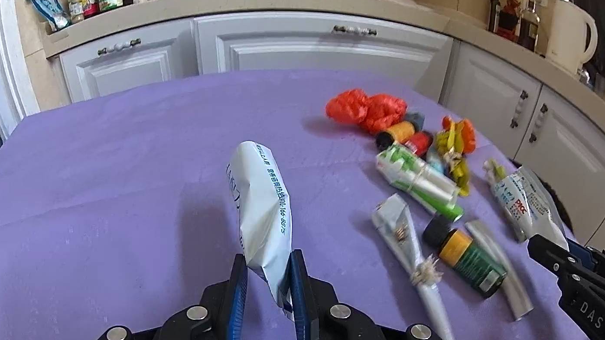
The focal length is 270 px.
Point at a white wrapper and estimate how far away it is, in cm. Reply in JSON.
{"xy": [260, 195], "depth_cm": 13.1}
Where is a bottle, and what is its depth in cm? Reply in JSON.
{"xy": [457, 250], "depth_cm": 14.0}
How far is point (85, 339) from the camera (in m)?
0.113
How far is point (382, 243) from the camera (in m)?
0.168
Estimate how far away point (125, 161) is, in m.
0.246
